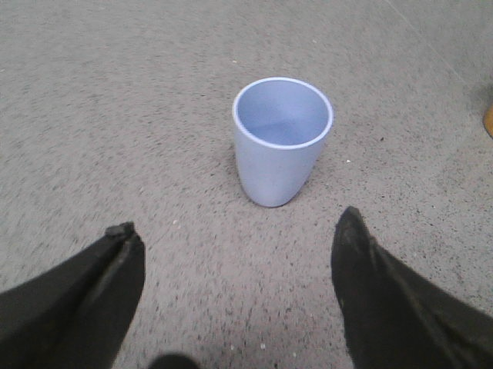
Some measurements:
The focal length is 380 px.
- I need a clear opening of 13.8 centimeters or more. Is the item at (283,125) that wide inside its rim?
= No
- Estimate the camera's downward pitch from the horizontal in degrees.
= 55
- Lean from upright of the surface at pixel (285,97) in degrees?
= 4
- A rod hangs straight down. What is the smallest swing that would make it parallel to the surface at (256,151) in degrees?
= 5
